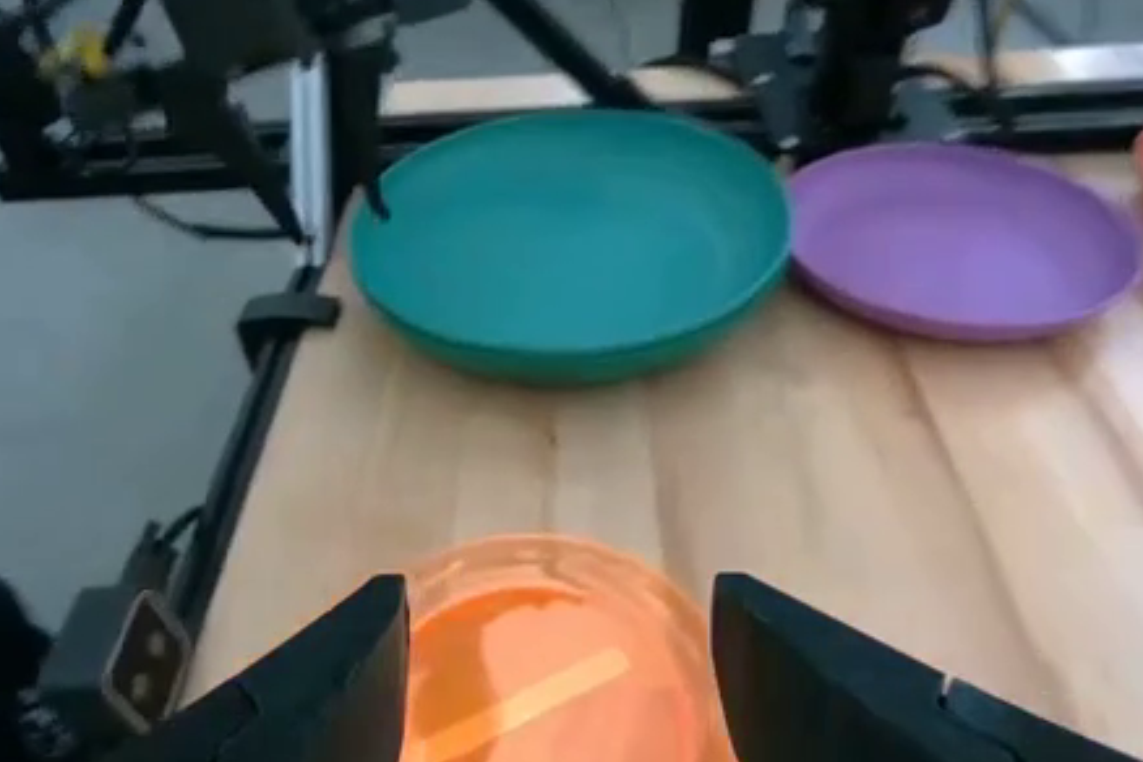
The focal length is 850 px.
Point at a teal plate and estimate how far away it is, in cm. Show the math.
Position in the image: (578, 254)
Edges: (353, 246), (786, 246)
Size in the image = 786 - 353 = 433 px
Physical size ≈ 24.5 cm
Depth = focal length × physical size / size in the image = 850 × 24.5 / 433 = 48.1 cm
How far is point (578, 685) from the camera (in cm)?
33.0
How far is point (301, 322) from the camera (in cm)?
51.2
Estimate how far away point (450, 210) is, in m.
0.547
